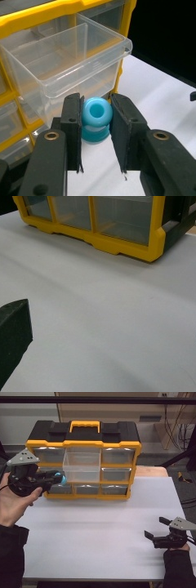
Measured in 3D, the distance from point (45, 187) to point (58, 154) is 13 mm.
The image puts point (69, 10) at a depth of 230 mm.
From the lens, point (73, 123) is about 76 mm away.
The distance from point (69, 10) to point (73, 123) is 201 mm.
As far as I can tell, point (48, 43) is 212 mm from the camera.
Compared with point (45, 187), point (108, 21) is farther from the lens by 265 mm.
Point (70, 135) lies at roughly 76 mm from the camera.
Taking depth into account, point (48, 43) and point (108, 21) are 144 mm apart.
